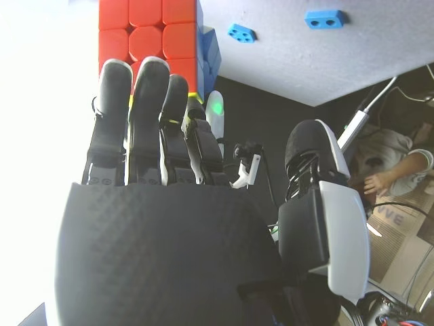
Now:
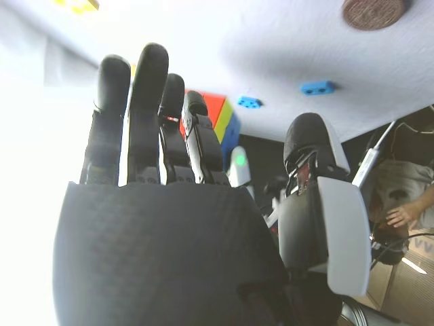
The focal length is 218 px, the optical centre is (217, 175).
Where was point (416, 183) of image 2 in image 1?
[394, 152]
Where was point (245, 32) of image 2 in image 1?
out of view
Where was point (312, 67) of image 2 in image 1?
out of view
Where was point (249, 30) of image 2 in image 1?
out of view
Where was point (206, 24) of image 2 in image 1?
out of view
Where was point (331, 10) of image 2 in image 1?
out of view
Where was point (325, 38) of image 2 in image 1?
out of view
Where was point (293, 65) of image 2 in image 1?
out of view
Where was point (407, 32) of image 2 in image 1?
out of view
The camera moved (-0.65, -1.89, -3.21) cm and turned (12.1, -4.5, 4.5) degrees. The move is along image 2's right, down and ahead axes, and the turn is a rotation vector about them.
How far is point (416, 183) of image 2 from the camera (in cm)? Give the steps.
In image 1: (394, 152)
Lens distortion: too large to triangulate
Depth ≈ 156.2 cm
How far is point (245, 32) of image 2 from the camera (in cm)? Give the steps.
In image 1: out of view, so can't triangulate
Depth ≈ 21.9 cm
